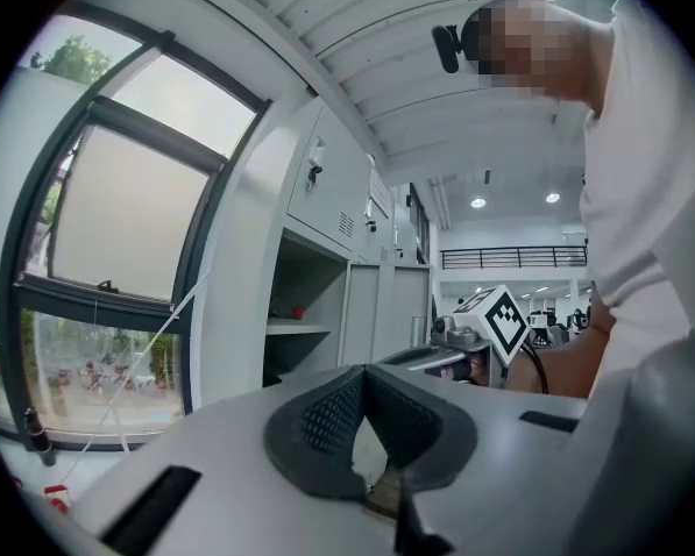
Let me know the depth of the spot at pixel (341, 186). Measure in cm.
52.9 cm.
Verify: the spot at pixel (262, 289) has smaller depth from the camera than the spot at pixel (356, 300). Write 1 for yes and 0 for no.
1
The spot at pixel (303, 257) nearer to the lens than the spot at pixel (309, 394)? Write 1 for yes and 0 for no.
0
